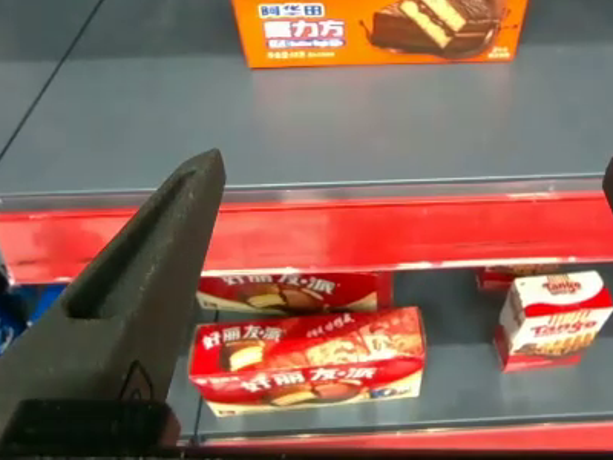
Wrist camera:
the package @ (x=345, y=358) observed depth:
20 inches
